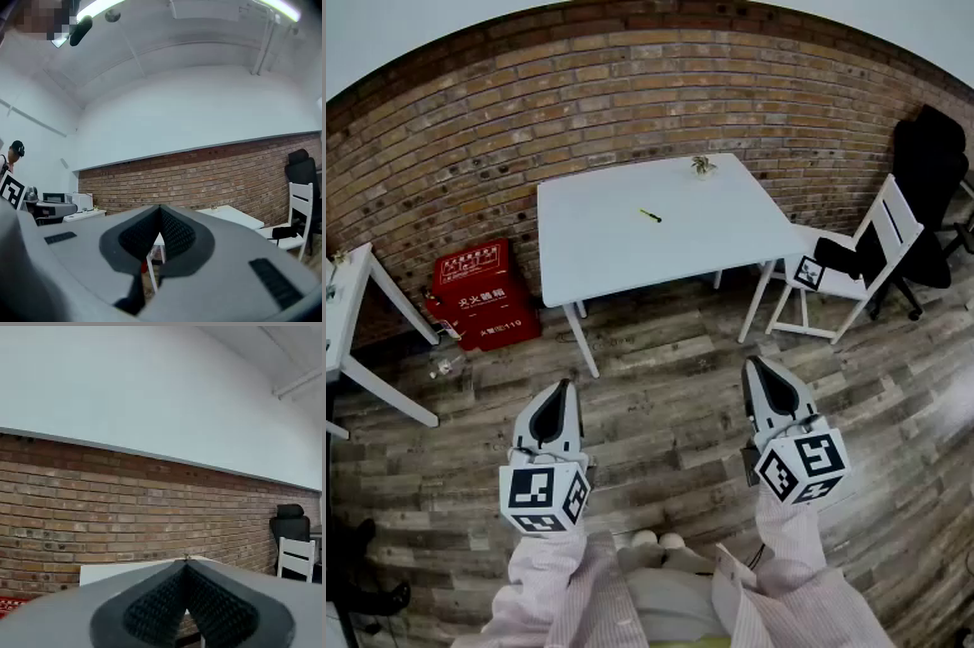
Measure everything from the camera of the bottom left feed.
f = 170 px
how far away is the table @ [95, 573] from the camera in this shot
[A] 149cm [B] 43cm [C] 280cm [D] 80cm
D

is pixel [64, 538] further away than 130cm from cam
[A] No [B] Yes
A

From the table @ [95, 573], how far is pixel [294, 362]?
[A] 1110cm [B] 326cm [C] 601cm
B

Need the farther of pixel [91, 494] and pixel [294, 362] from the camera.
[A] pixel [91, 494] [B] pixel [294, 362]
B

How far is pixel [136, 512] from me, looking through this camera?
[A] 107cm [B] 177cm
A

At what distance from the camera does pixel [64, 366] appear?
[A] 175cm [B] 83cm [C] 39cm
B

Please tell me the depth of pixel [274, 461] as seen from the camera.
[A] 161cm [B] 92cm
A

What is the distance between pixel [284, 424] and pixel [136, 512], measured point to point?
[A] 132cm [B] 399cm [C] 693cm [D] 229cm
D

